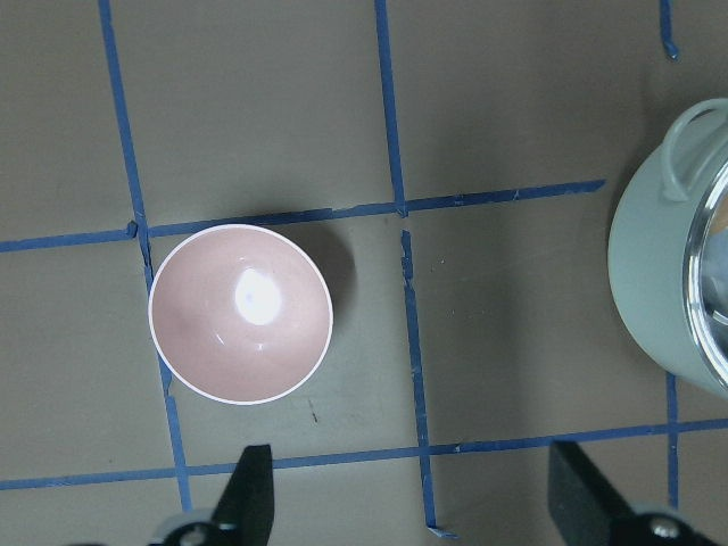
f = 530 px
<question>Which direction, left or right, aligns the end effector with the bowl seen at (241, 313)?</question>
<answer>Left.</answer>
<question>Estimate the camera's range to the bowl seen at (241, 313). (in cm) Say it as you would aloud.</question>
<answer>Forty-nine centimetres.</answer>
